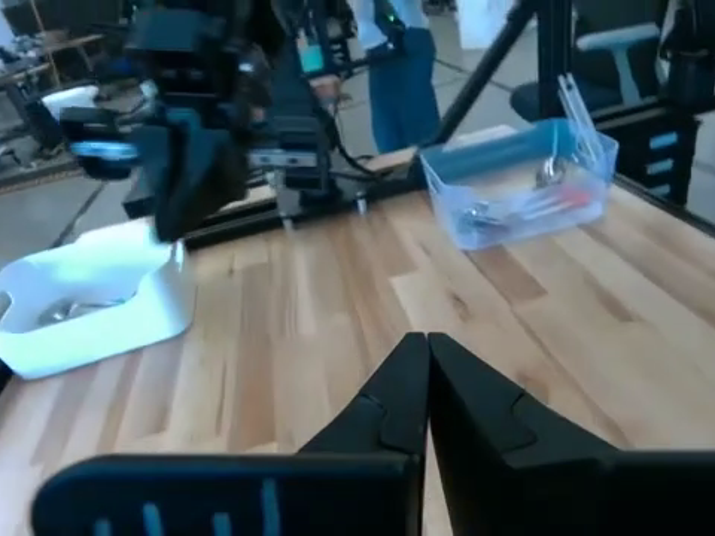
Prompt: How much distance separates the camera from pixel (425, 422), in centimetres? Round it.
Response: 7 cm

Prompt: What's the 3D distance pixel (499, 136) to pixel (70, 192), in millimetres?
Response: 4208 mm

